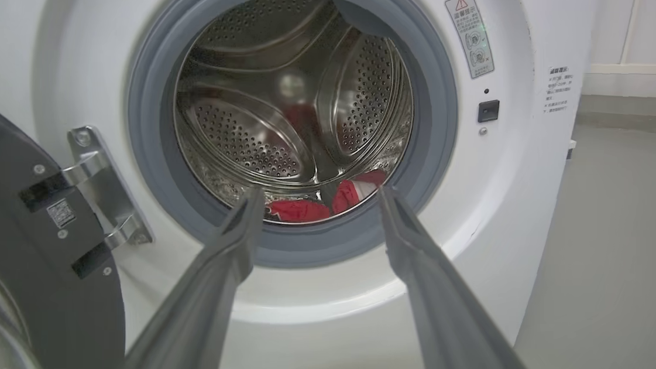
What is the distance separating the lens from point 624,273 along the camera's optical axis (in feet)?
2.070

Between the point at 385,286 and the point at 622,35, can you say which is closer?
the point at 385,286

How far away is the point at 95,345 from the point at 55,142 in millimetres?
197

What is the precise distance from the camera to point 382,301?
0.411 metres

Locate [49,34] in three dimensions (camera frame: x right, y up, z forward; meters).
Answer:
(-0.232, 0.125, 0.222)

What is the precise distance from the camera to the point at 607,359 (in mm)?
495

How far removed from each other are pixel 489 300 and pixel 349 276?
0.757 feet

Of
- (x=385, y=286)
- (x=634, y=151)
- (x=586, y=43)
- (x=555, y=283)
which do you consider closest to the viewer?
(x=586, y=43)

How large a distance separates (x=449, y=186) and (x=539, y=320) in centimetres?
45.8

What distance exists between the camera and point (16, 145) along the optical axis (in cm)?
21.0

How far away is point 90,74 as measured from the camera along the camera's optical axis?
0.250 metres

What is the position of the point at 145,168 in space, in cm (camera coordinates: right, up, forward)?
(-19.1, 1.7, 29.6)

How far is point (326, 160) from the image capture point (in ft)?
2.483

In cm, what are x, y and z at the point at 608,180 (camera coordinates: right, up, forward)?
(93.7, 1.2, 92.6)

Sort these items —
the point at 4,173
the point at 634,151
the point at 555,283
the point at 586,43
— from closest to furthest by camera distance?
the point at 4,173 → the point at 586,43 → the point at 555,283 → the point at 634,151

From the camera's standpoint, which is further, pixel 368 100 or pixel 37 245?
pixel 368 100

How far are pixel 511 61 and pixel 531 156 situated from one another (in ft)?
0.365

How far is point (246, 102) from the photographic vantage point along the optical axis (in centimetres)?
64.9

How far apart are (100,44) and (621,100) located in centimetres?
195.1

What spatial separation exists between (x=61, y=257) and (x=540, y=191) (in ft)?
1.673

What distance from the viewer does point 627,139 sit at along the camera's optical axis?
1130 millimetres

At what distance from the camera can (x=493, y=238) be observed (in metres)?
0.379

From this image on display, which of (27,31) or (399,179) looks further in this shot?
(399,179)
